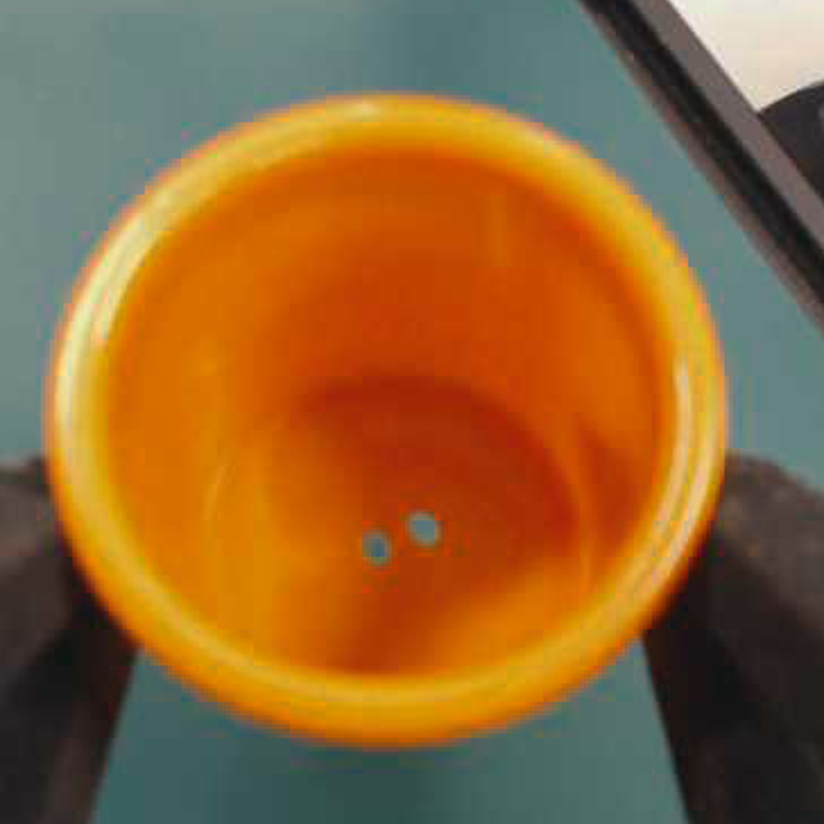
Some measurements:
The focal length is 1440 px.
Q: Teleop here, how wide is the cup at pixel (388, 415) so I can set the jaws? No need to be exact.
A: About 6 centimeters across.
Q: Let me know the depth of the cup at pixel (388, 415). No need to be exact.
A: That's 17 centimeters.
